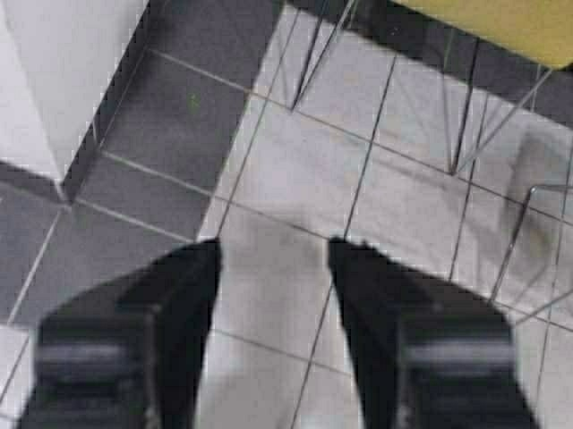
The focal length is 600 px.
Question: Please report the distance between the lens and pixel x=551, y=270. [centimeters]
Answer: ~153.6 centimeters.

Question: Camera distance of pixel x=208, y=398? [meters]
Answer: ~1.261 meters.

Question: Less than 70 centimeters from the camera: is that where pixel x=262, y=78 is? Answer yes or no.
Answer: No.

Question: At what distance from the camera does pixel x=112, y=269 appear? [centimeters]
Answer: ~127.2 centimeters.

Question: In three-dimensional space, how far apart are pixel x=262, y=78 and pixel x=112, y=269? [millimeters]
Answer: ~584 millimeters.

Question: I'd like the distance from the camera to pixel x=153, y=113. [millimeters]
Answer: ~1370 millimeters.

